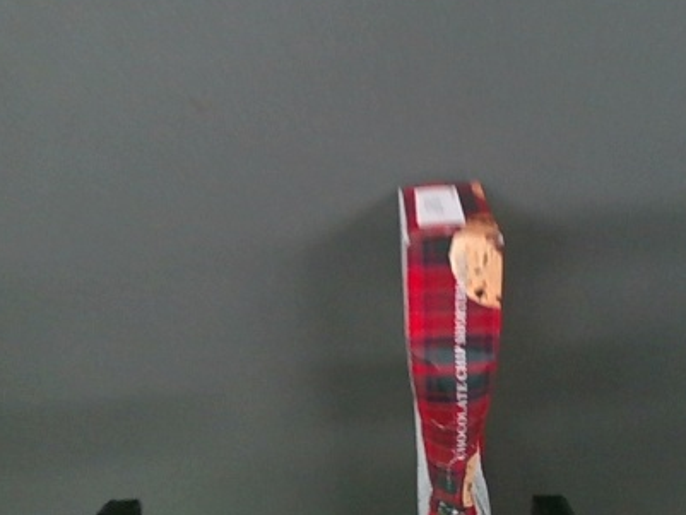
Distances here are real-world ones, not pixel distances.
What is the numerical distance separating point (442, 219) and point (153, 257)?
162mm

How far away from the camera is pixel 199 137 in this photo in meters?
0.340

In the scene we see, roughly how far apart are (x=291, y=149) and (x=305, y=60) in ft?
0.143

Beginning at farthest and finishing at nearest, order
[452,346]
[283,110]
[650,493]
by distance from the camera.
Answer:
[650,493], [283,110], [452,346]

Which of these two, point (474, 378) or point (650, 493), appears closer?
point (474, 378)

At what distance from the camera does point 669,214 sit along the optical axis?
34.6cm

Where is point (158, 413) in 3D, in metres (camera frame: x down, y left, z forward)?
(0.091, 0.108, 0.390)

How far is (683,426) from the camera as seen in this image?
1.275 ft

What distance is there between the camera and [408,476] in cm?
40.1

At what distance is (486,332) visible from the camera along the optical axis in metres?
0.282

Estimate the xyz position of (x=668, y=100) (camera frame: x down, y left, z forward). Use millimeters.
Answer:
(-80, -164, 329)

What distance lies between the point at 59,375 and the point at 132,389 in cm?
4.2

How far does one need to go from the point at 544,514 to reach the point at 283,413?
10.71 inches

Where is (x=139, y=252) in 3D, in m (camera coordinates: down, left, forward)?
(-0.002, 0.108, 0.360)

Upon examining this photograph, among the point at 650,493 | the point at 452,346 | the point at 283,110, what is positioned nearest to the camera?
the point at 452,346

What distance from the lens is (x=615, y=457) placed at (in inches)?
15.63

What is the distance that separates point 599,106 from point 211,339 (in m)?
0.242

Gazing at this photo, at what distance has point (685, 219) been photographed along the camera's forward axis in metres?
0.347

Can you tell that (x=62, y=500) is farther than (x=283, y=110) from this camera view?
Yes

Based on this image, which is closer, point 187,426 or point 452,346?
point 452,346

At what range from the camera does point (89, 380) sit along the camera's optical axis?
1.263 feet

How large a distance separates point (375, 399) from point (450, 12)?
0.698 ft

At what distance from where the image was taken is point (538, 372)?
0.378 metres
